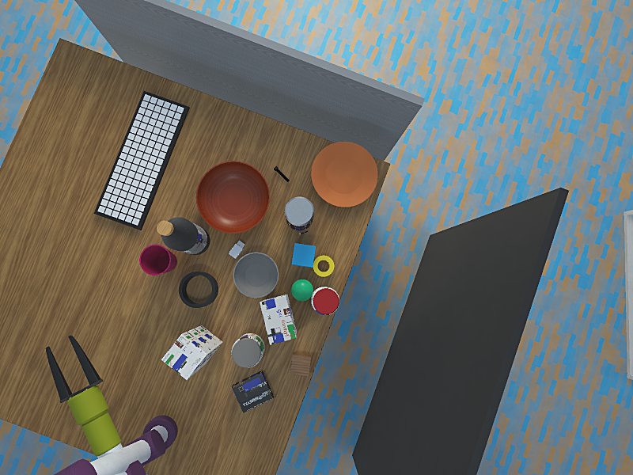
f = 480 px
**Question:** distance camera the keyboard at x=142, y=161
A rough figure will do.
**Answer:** 1.3 meters

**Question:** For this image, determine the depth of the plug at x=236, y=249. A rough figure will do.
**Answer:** 1.3 meters

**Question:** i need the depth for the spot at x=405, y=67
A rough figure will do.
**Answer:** 2.2 meters

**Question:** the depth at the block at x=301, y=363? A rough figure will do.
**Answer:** 1.2 meters

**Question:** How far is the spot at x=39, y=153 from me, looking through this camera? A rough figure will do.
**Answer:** 1.3 meters

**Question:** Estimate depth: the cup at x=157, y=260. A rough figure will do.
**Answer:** 1.3 meters

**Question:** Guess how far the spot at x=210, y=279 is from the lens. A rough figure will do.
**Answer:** 1.2 meters

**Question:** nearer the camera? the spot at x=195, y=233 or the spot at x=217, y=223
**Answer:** the spot at x=195, y=233

